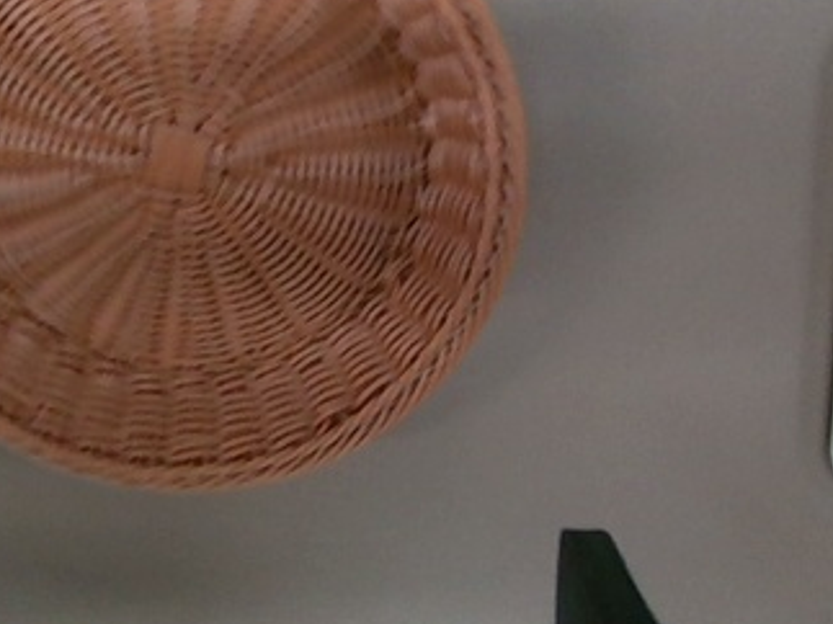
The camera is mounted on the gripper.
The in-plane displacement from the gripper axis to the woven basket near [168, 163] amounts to 6.6 centimeters left and 3.0 centimeters up.
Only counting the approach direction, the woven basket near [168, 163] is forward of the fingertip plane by 30.0 centimeters.
